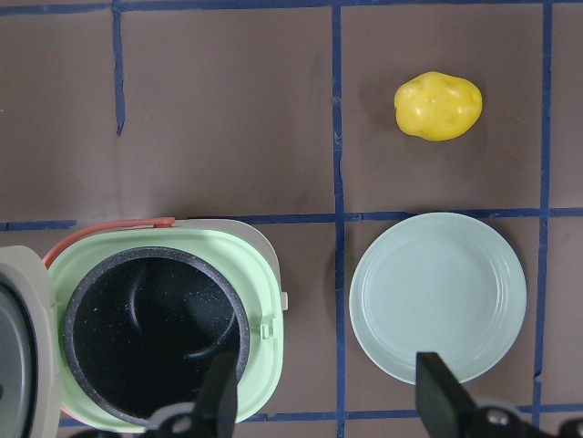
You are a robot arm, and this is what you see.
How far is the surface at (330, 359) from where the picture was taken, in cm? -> About 49.6 cm
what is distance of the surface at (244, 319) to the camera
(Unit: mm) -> About 304 mm
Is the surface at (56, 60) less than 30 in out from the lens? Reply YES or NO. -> YES
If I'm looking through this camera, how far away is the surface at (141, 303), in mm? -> About 421 mm
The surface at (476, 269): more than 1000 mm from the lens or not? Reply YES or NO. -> NO
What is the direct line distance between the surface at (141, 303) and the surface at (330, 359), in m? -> About 0.224 m
